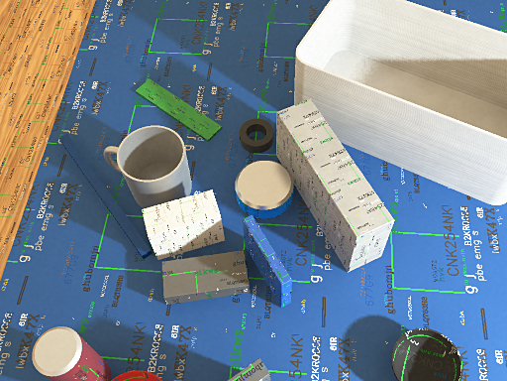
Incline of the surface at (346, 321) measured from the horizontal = 0 degrees
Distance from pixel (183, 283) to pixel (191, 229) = 7.1 centimetres
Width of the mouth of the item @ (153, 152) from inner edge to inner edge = 8.9 centimetres
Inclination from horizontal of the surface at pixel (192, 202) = 0 degrees
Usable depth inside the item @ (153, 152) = 8.5 centimetres
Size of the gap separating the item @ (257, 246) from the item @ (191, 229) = 3.0 centimetres
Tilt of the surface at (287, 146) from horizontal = 90 degrees
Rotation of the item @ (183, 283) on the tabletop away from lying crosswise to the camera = 8 degrees
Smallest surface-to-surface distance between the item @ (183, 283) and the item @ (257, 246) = 0.8 centimetres
